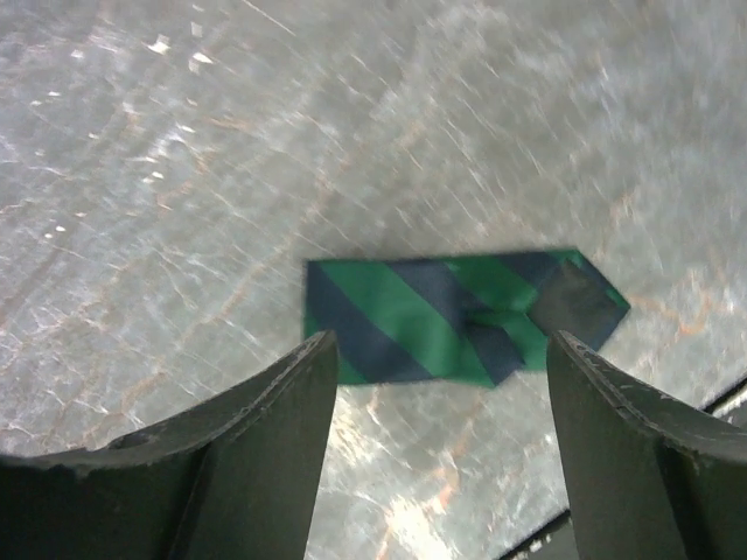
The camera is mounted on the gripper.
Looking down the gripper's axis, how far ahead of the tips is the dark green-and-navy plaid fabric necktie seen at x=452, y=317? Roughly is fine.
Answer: Close to 5 centimeters.
